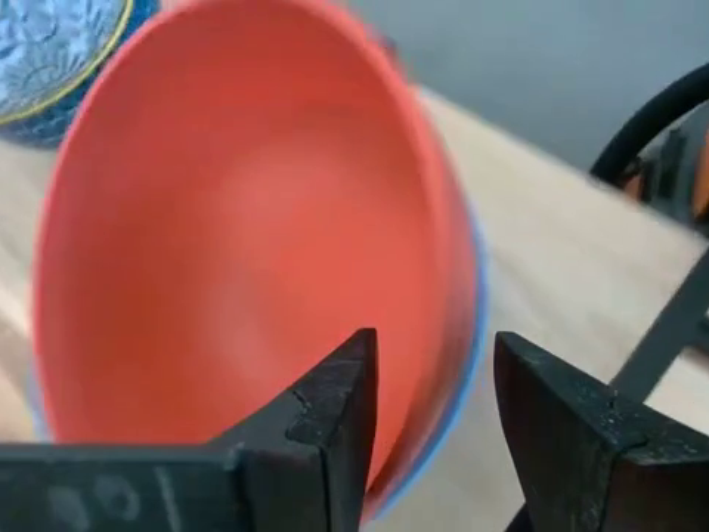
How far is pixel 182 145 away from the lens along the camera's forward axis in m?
0.173

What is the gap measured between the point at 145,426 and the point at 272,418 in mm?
114

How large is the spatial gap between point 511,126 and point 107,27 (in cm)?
112.2

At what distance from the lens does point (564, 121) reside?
114.7cm

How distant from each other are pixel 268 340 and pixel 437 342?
0.327ft

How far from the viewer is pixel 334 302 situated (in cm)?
16.7

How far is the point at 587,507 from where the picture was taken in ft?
0.205

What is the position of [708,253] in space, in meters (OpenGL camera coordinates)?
(0.122, 0.004, -0.154)

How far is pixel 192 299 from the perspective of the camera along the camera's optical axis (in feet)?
0.611

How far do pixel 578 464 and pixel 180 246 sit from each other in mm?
158

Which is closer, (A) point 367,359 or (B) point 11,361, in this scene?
(A) point 367,359

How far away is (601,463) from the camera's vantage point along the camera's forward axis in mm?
59

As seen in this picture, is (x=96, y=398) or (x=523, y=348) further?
(x=96, y=398)

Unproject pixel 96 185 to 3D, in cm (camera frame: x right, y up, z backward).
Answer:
(-8.6, 2.7, -16.7)

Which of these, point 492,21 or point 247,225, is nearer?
point 247,225

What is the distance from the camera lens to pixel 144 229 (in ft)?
0.588

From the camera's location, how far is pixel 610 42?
3.838 feet

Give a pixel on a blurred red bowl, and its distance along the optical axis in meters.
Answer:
[241, 235], 0.185 meters
